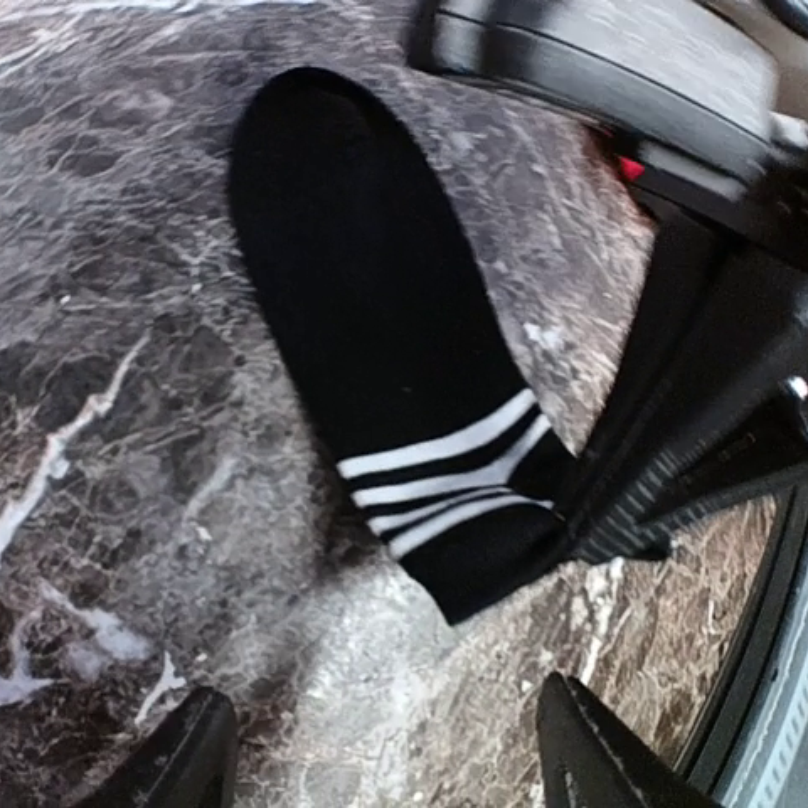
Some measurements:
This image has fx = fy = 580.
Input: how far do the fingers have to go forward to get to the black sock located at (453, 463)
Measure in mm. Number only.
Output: 71
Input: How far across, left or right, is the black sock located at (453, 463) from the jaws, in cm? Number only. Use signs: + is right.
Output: 1.8
